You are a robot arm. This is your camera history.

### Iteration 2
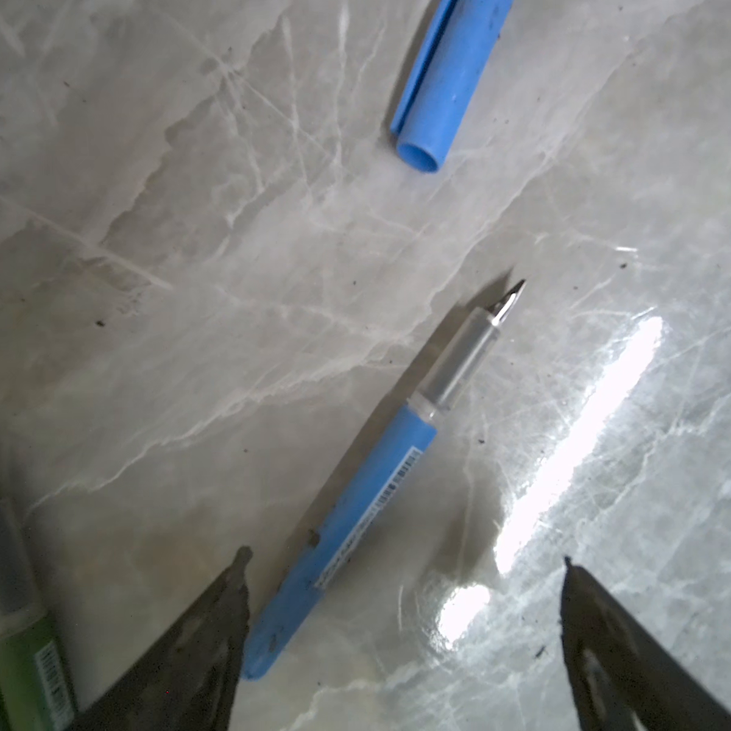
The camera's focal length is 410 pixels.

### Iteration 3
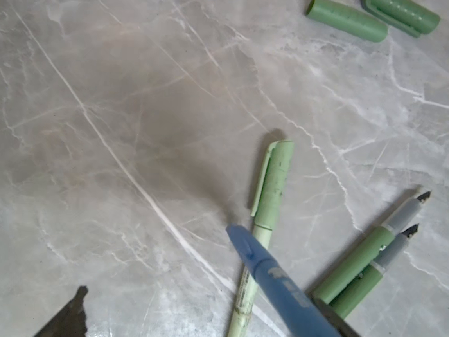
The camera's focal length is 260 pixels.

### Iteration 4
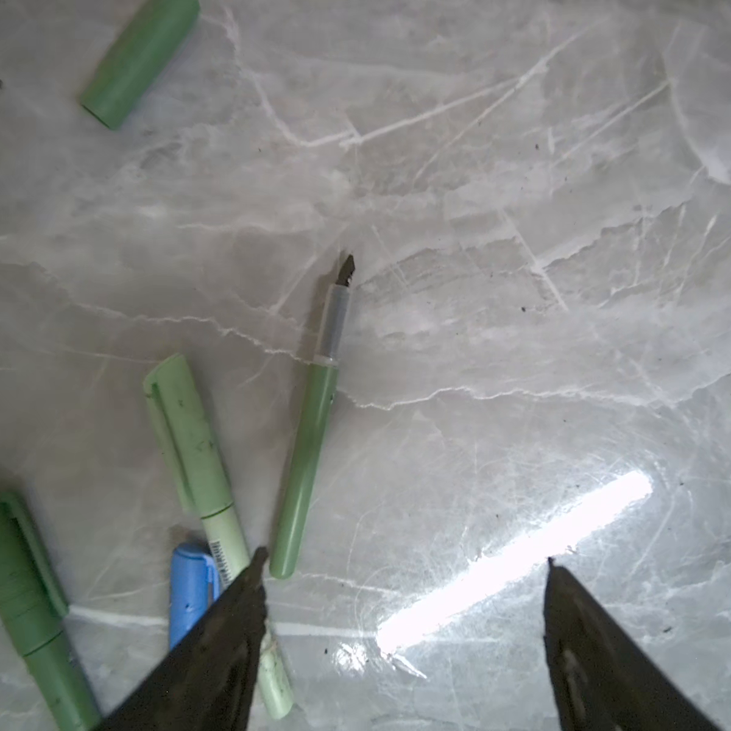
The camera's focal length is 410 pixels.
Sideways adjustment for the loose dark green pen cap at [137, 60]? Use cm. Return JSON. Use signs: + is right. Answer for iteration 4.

{"right_cm": -9.9}

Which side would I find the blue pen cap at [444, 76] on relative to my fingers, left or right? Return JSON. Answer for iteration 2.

{"estimate": "right"}

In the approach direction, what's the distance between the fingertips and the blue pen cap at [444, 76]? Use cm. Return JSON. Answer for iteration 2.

{"estimate_cm": 6.2}

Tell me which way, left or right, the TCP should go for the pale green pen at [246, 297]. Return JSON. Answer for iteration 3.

{"estimate": "right"}

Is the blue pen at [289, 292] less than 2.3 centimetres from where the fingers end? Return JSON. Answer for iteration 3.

{"estimate": false}

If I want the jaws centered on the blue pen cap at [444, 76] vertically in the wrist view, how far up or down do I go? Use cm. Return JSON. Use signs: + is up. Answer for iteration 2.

{"up_cm": 10.1}

